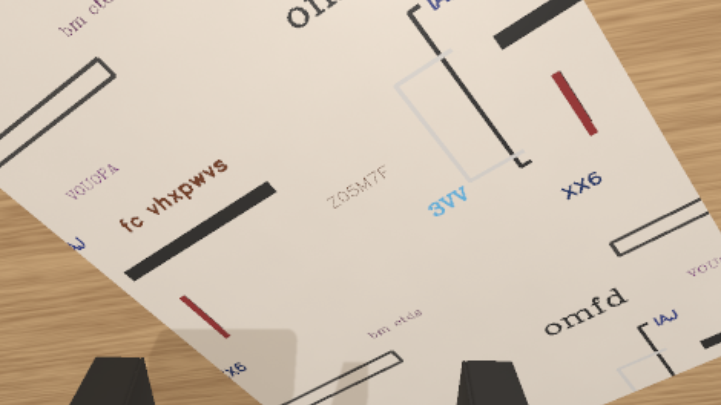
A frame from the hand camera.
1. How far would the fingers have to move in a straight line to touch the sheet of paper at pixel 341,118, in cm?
10.8 centimetres.
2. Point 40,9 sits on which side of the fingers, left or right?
Left.
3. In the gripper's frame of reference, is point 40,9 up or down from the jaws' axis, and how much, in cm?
4.4 centimetres up.
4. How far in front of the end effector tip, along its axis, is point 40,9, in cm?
10.9 centimetres.
